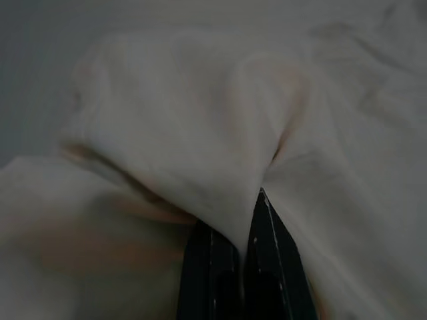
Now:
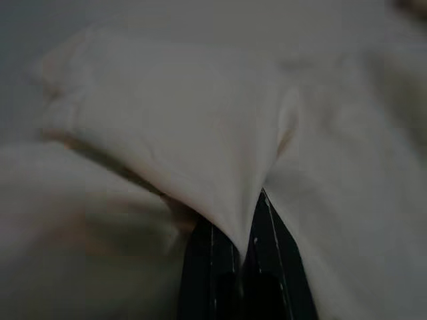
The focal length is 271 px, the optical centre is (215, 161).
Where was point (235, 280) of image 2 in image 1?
on the gripper
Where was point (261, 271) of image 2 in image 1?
on the gripper
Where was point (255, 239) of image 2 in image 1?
on the gripper
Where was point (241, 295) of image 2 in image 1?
on the gripper
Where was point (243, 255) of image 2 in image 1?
moved
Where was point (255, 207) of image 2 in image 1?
on the gripper
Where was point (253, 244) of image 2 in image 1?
on the gripper
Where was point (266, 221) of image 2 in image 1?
on the gripper
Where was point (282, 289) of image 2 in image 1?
on the gripper
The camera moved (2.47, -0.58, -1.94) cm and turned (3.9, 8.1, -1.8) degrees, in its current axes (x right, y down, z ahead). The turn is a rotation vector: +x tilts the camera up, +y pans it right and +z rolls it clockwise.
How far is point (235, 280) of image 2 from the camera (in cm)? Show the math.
In image 1: it moves with the camera, so can't triangulate
Estimated depth ~ 6.8 cm
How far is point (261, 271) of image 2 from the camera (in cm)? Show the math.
In image 1: it moves with the camera, so can't triangulate
Estimated depth ~ 6.6 cm
